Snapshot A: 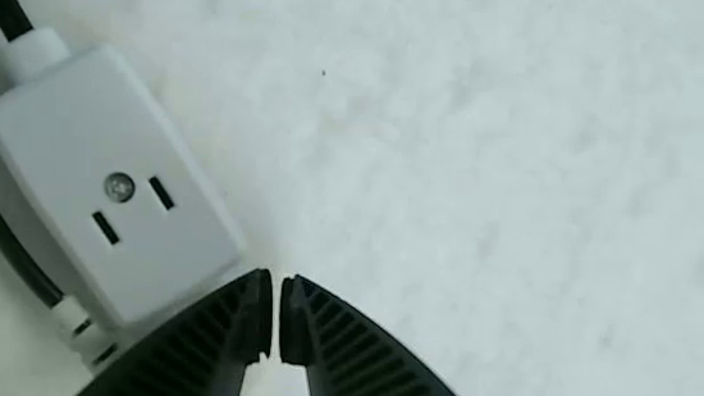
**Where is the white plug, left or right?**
left

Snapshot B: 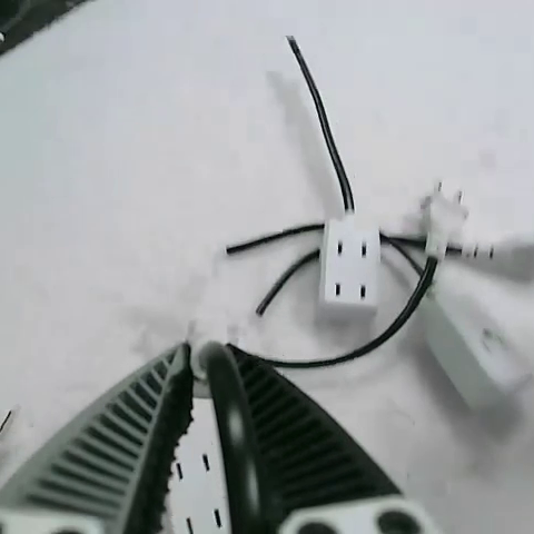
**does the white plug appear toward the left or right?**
right

